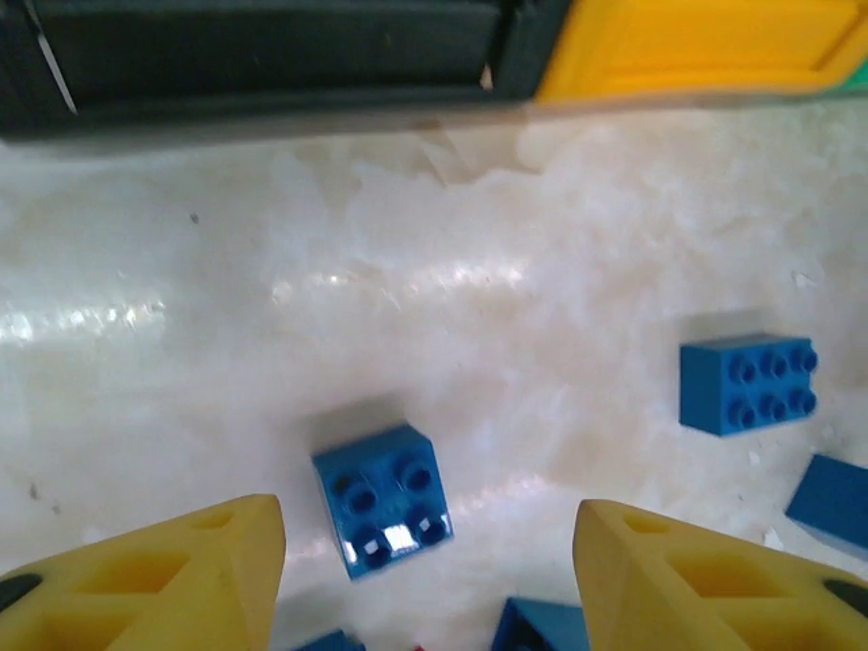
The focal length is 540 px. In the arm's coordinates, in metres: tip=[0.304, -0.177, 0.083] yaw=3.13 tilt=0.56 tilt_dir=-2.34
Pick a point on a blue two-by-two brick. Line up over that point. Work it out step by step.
Blue two-by-two brick: at (384, 499)
Going straight down, the gripper lands at: (337, 434)
Offset right in the image ≈ 0.009 m
Offset up in the image ≈ -0.015 m
Image right, in the arm's axes = (cos(yaw), sin(yaw)) = (cos(3.13), sin(3.13)) = (-1.000, 0.012)
Image up, in the arm's axes = (-sin(yaw), cos(yaw)) = (-0.012, -1.000)
Move = offset right * image right + offset up * image up = 0.009 * (-1.000, 0.012) + (-0.015) * (-0.012, -1.000) = (-0.009, 0.015) m
Goal = tip + move = (0.304, -0.177) + (-0.009, 0.015) = (0.295, -0.162) m
Distance to move = sqrt((-0.009)^2 + 0.015^2) = 0.017 m
Already lined up (within 0.02 m)? 0.017 < 0.02, so yes
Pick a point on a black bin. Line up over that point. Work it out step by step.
Black bin: at (271, 54)
Going straight down, the gripper lands at: (337, 434)
Offset right in the image ≈ -0.022 m
Offset up in the image ≈ 0.090 m
Image right, in the arm's axes = (cos(yaw), sin(yaw)) = (cos(3.13), sin(3.13)) = (-1.000, 0.012)
Image up, in the arm's axes = (-sin(yaw), cos(yaw)) = (-0.012, -1.000)
Move = offset right * image right + offset up * image up = -0.022 * (-1.000, 0.012) + 0.090 * (-0.012, -1.000) = (0.021, -0.090) m
Goal = tip + move = (0.304, -0.177) + (0.021, -0.090) = (0.325, -0.267) m
Distance to move = sqrt(0.021^2 + (-0.090)^2) = 0.092 m
Already lined up (within 0.02 m)? 0.092 >= 0.02, so no
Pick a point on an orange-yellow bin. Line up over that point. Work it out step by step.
Orange-yellow bin: at (692, 48)
Going straight down, the gripper lands at: (337, 434)
Offset right in the image ≈ 0.089 m
Offset up in the image ≈ 0.109 m
Image right, in the arm's axes = (cos(yaw), sin(yaw)) = (cos(3.13), sin(3.13)) = (-1.000, 0.012)
Image up, in the arm's axes = (-sin(yaw), cos(yaw)) = (-0.012, -1.000)
Move = offset right * image right + offset up * image up = 0.089 * (-1.000, 0.012) + 0.109 * (-0.012, -1.000) = (-0.090, -0.108) m
Goal = tip + move = (0.304, -0.177) + (-0.090, -0.108) = (0.214, -0.285) m
Distance to move = sqrt((-0.090)^2 + (-0.108)^2) = 0.141 m
Already lined up (within 0.02 m)? 0.141 >= 0.02, so no
